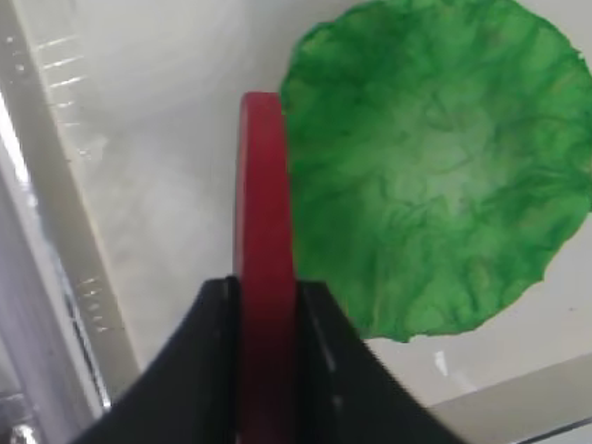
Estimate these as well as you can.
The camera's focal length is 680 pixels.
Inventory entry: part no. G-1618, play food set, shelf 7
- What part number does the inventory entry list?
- G-1618
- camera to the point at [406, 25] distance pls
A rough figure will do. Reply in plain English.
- The point at [406, 25] lies at roughly 21 cm from the camera.
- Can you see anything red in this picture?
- yes, a long red object
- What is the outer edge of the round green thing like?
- wavy and ruffled
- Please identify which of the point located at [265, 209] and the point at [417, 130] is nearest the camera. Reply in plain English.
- For the point located at [265, 209] versus the point at [417, 130], closer to the camera is the point located at [265, 209].
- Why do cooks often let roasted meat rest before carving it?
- Resting helps the meat hold on to its juices when it is cut.
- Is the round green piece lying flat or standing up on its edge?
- The green piece is lying flat.
